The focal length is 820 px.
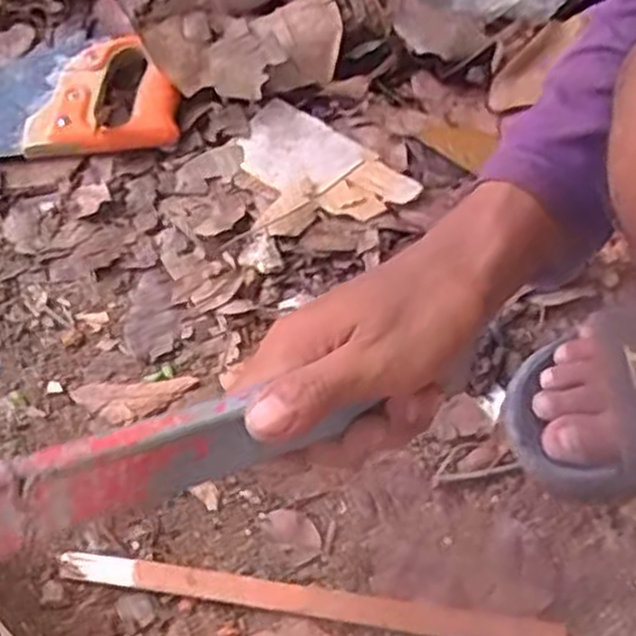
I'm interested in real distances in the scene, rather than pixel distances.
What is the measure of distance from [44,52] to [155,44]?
100mm

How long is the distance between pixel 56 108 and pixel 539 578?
50.1cm

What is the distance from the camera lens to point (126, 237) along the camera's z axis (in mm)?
629

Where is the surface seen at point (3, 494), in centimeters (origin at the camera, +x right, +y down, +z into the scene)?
(-11.0, 6.2, 27.1)

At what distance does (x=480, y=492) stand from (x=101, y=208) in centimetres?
35.7

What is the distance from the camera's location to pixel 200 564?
0.514m

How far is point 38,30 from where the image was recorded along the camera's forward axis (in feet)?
2.274

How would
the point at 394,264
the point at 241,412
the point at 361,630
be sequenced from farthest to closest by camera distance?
the point at 361,630, the point at 394,264, the point at 241,412

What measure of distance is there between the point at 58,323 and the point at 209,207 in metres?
0.150

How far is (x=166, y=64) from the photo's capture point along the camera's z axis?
2.188 ft

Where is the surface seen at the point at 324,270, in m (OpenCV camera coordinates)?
(0.003, -0.035, 0.617)

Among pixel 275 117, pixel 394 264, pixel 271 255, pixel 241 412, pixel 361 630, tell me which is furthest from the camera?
pixel 275 117

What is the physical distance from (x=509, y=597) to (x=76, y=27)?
0.560 m

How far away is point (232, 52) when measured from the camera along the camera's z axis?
0.683 m

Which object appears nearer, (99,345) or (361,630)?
(361,630)

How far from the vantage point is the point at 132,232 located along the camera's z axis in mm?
632

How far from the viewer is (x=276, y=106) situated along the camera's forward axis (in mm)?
684

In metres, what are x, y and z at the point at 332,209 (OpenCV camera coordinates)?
(0.009, -0.082, 0.636)

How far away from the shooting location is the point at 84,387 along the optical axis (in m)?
0.560

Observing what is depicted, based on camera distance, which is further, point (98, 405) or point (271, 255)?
point (271, 255)

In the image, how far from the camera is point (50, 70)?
2.226ft

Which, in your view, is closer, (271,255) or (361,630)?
(361,630)

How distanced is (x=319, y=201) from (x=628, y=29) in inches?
10.87
